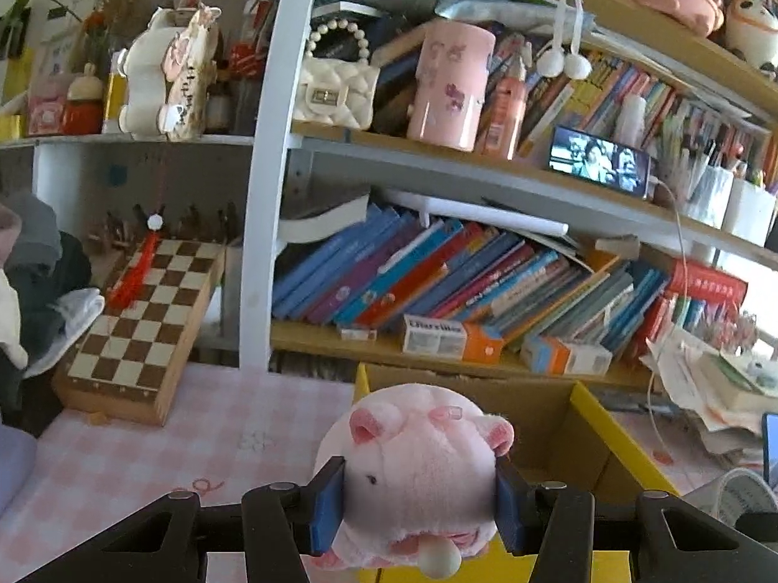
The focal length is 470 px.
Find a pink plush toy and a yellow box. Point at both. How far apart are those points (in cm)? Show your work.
Pink plush toy: at (418, 447), depth ~ 12.4 cm
Yellow box: at (569, 439), depth ~ 48.0 cm
Offset in the image plane ~ 17.5 cm
Depth offset = 48.0 - 12.4 = 35.6 cm
Distance = sqrt(offset in the image plane**2 + depth offset**2) = sqrt(17.5**2 + 35.6**2) = 39.7 cm
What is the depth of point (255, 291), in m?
0.568
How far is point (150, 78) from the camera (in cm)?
38.8
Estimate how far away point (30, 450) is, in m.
0.306
